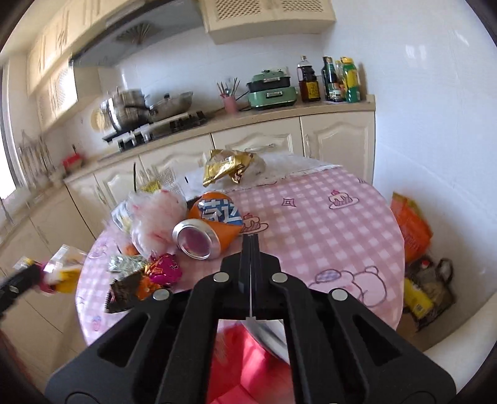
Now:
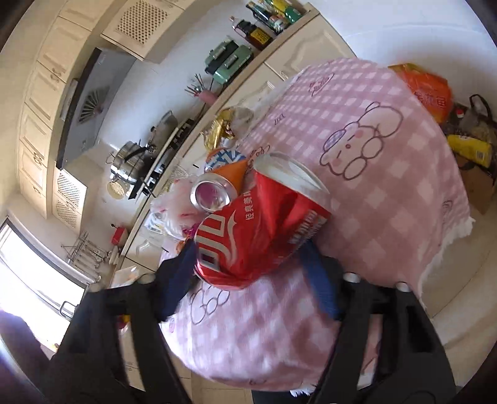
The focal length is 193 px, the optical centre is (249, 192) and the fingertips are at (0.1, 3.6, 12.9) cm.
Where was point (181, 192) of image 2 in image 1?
[163, 209]
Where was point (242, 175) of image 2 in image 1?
[231, 238]
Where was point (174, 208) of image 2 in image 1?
[150, 220]
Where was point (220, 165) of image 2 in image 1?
[215, 214]
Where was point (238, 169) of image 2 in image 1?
[230, 232]
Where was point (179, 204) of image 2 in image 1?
[156, 220]
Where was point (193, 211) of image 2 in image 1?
[168, 238]
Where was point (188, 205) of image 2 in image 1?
[166, 230]
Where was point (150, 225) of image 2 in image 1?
[115, 213]
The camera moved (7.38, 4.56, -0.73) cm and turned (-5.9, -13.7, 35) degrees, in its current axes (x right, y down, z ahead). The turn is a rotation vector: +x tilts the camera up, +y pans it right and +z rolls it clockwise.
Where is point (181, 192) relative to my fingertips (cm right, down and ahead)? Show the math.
Same point in image 1: (163, 209)
Lens distortion: small
With the camera's turn undone = (163, 209) rotated by (5.9, 13.7, -35) degrees = (229, 219)
Parallax in x = 229 - 181 = 48 px
Pixels from centre = 229 - 249 = -20 px
Depth = (focal length × move right - pixels from centre × move ahead) / parallax = (193 × 7.38 - (-20) × (-0.73)) / 48 = (1424.34 - 14.6) / 48 = 1409.74 / 48 = 29.4 cm
Right of the camera ≈ -10.9 cm
Down from the camera ≈ 0.1 cm
From the fingertips = (right, down, depth) - fingertips = (-10.9, 0.1, 29.4) - (0.1, 3.6, 12.9) = (-11.0, -3.5, 16.5) cm
Is that point where the fingertips would close? no
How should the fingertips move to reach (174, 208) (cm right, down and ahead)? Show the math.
Same point in image 1: (150, 220)
Lens distortion: significant, but it mostly cancels in the depth
With the camera's turn undone = (150, 220) rotated by (5.9, 13.7, -35) degrees = (226, 234)
Parallax in x = 226 - 174 = 52 px
Pixels from centre = 226 - 249 = -23 px
Depth = (focal length × move right - pixels from centre × move ahead) / parallax = (193 × 7.38 - (-23) × (-0.73)) / 52 = (1424.34 - 16.79) / 52 = 1407.55 / 52 = 27.1 cm
Right of the camera ≈ -11.2 cm
Down from the camera ≈ 2.4 cm
From the fingertips = (right, down, depth) - fingertips = (-11.2, 2.4, 27.1) - (0.1, 3.6, 12.9) = (-11.3, -1.2, 14.2) cm
Is that point where the fingertips would close? no
